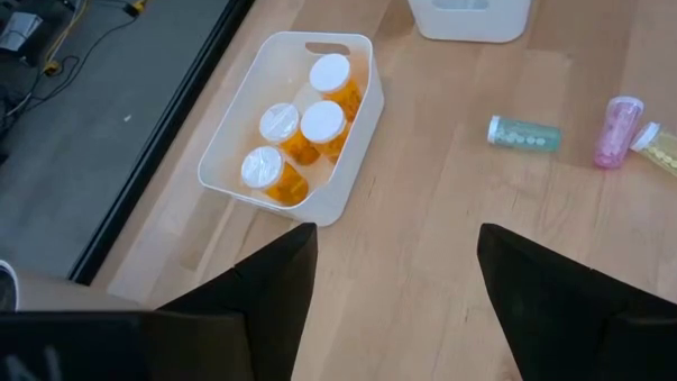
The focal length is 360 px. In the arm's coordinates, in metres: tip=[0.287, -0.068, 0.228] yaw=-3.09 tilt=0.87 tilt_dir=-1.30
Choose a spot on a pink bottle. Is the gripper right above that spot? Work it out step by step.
Pink bottle: pixel (624, 109)
Going straight down, the gripper lands at: (444, 332)
Error right in the picture ≈ 0.181 m
Error up in the picture ≈ 0.176 m
Picture right, in the arm's axes = (cos(yaw), sin(yaw)) = (cos(-3.09), sin(-3.09)) = (-0.999, -0.052)
Picture up, in the arm's axes = (-sin(yaw), cos(yaw)) = (0.052, -0.999)
Move = error right * picture right + error up * picture up = 0.181 * (-0.999, -0.052) + 0.176 * (0.052, -0.999) = (-0.172, -0.185) m
Goal = tip + move = (0.287, -0.068) + (-0.172, -0.185) = (0.115, -0.253) m
Distance to move = sqrt((-0.172)^2 + (-0.185)^2) = 0.253 m
Lined up (within 0.02 m)? 0.253 >= 0.02, so no
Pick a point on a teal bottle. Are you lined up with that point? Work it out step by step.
Teal bottle: pixel (514, 134)
Going straight down, the gripper lands at: (444, 332)
Error right in the picture ≈ 0.088 m
Error up in the picture ≈ 0.175 m
Picture right, in the arm's axes = (cos(yaw), sin(yaw)) = (cos(-3.09), sin(-3.09)) = (-0.999, -0.052)
Picture up, in the arm's axes = (-sin(yaw), cos(yaw)) = (0.052, -0.999)
Move = error right * picture right + error up * picture up = 0.088 * (-0.999, -0.052) + 0.175 * (0.052, -0.999) = (-0.079, -0.179) m
Goal = tip + move = (0.287, -0.068) + (-0.079, -0.179) = (0.208, -0.247) m
Distance to move = sqrt((-0.079)^2 + (-0.179)^2) = 0.196 m
Lined up (within 0.02 m)? 0.196 >= 0.02, so no
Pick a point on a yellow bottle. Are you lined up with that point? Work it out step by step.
Yellow bottle: pixel (332, 82)
Going straight down, the gripper lands at: (444, 332)
Error right in the picture ≈ -0.084 m
Error up in the picture ≈ 0.236 m
Picture right, in the arm's axes = (cos(yaw), sin(yaw)) = (cos(-3.09), sin(-3.09)) = (-0.999, -0.052)
Picture up, in the arm's axes = (-sin(yaw), cos(yaw)) = (0.052, -0.999)
Move = error right * picture right + error up * picture up = -0.084 * (-0.999, -0.052) + 0.236 * (0.052, -0.999) = (0.096, -0.231) m
Goal = tip + move = (0.287, -0.068) + (0.096, -0.231) = (0.383, -0.299) m
Distance to move = sqrt(0.096^2 + (-0.231)^2) = 0.250 m
Lined up (within 0.02 m)? 0.250 >= 0.02, so no
